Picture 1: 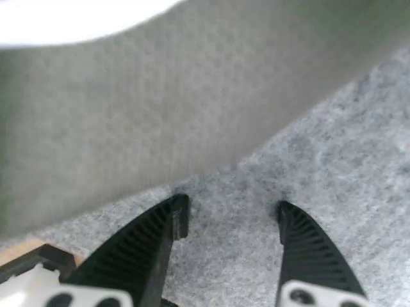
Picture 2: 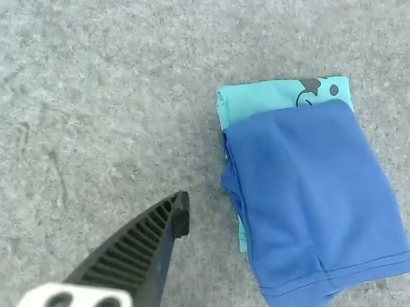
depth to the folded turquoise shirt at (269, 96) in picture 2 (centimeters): 27.5
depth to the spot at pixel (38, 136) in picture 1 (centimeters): 10.3
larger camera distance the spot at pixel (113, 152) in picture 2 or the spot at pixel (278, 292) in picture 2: spot at pixel (113, 152) in picture 2
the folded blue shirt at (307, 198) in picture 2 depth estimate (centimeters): 23.8
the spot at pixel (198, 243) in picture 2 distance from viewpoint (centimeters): 27.1
